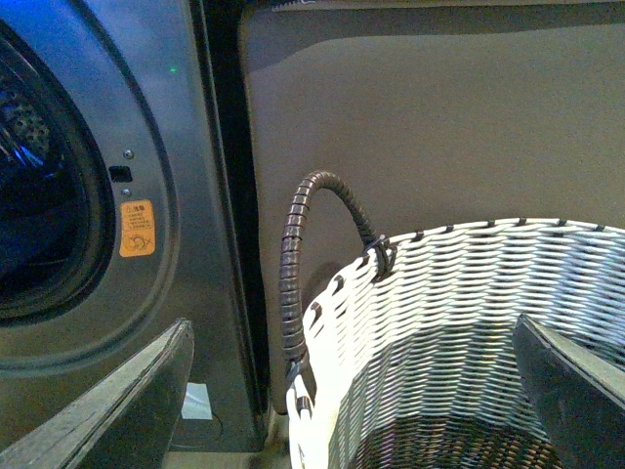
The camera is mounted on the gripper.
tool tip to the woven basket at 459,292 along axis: 234mm
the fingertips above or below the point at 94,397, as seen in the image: above
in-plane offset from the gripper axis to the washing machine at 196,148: left: 112mm, down: 32mm
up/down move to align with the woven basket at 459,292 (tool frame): down: 170mm
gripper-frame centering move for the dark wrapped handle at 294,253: left: 18mm, down: 38mm
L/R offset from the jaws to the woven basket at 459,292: right: 138mm
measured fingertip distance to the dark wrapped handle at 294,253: 104mm
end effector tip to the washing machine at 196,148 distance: 287mm
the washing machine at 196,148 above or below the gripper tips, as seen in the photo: above
